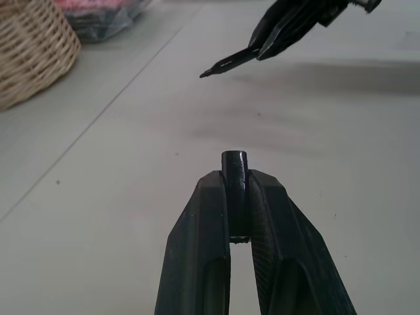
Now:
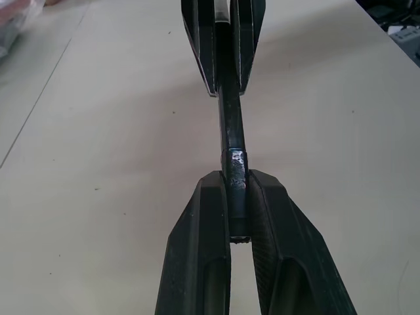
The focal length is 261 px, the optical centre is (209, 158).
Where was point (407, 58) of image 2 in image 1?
out of view
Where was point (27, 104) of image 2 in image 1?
[134, 69]
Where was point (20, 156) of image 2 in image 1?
[120, 108]
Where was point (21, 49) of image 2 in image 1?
[139, 25]
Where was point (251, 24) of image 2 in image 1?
moved
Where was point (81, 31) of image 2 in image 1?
[191, 23]
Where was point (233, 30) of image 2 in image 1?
moved
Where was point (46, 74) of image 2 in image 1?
[155, 50]
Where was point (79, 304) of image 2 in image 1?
[143, 234]
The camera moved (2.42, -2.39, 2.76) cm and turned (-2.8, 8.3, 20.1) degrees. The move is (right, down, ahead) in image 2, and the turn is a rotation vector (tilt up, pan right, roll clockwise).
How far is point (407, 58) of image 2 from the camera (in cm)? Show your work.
In image 1: out of view, so can't triangulate
Depth ≈ 21.5 cm
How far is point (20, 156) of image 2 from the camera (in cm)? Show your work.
In image 1: (120, 108)
Lens distortion: small
Without the rotation = (120, 108) rotated by (2.8, -8.3, -20.1) degrees = (60, 134)
Disparity in x = 60 - 20 = 40 px
Pixels from centre = 60 - 209 = -149 px
Depth = (focal length · move right - pixels from centre · move ahead) / disparity = (261 · 2.42 - (-149) · 2.76) / 40 = (631.62 - (-411.24)) / 40 = 1042.86 / 40 = 26.1 cm
